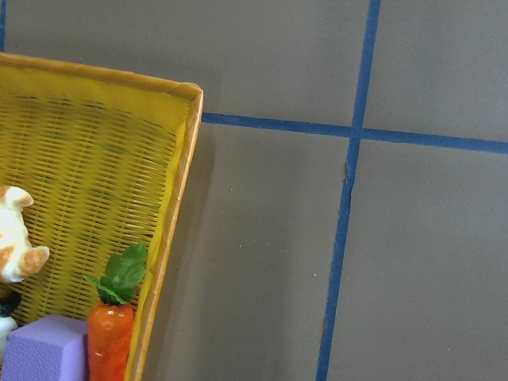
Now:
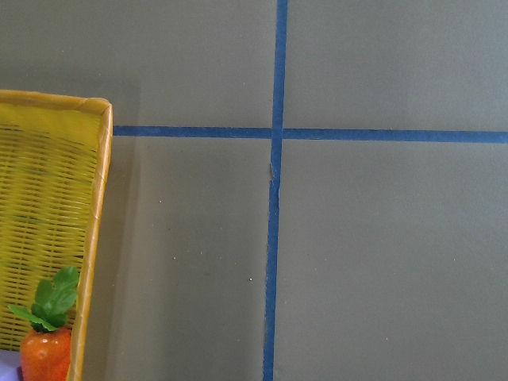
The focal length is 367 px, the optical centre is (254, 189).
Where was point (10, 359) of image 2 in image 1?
[76, 327]
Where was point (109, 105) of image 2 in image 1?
[201, 91]
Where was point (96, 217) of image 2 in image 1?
[178, 198]
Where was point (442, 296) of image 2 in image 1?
out of view
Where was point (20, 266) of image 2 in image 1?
[90, 238]
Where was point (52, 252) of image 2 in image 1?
[123, 228]
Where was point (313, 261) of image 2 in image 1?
[381, 264]
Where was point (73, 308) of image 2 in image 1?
[139, 284]
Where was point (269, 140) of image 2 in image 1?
[347, 139]
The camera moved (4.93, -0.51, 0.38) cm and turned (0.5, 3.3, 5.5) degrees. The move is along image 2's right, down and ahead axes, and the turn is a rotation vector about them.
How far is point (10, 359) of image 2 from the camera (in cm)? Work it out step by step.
In image 1: (76, 327)
Lens distortion: small
Without the rotation = (76, 327) rotated by (-0.5, -3.3, -5.5) degrees = (63, 353)
Shift in x = 63 - 10 = 53 px
Pixels from centre = 63 - 254 = -191 px
Depth = (focal length * move right - pixels from centre * move ahead) / shift = (367 * 4.93 - (-191) * 0.38) / 53 = (1809.31 - (-72.58)) / 53 = 1881.89 / 53 = 35.5 cm
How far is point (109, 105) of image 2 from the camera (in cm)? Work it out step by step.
In image 1: (201, 91)
Lens distortion: small
Without the rotation = (201, 91) rotated by (-0.5, -3.3, -5.5) degrees = (170, 100)
Shift in x = 170 - 109 = 61 px
Pixels from centre = 170 - 254 = -84 px
Depth = (focal length * move right - pixels from centre * move ahead) / shift = (367 * 4.93 - (-84) * 0.38) / 61 = (1809.31 - (-31.92)) / 61 = 1841.23 / 61 = 30.2 cm
